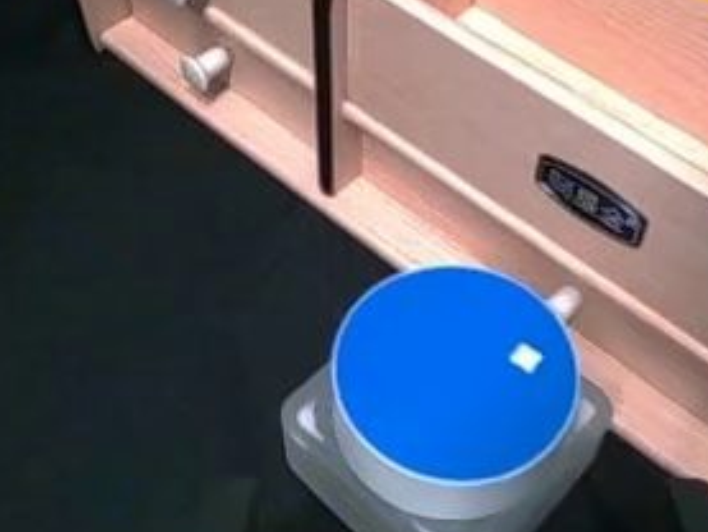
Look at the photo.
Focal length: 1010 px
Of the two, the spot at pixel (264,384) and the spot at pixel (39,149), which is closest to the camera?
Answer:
spot at pixel (264,384)
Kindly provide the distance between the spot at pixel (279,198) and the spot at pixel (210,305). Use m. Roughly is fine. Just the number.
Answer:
0.04
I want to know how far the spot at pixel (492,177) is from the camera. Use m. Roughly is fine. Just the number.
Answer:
0.25
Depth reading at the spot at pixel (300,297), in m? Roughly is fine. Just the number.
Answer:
0.29
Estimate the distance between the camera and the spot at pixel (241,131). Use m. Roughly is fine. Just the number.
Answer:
0.32
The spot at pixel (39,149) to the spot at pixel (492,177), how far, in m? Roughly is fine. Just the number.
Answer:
0.15
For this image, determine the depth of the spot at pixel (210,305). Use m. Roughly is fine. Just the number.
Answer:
0.29
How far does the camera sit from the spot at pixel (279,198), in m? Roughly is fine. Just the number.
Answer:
0.31
